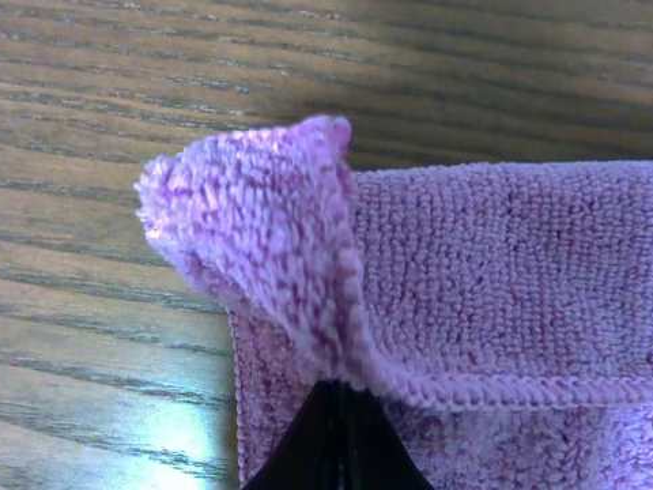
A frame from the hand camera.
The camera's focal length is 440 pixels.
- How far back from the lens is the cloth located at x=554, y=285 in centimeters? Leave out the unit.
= 8.6
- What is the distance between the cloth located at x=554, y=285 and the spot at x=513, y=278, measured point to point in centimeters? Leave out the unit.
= 0.8
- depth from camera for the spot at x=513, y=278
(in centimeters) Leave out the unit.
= 8.6
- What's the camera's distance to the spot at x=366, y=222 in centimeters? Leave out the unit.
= 8.6
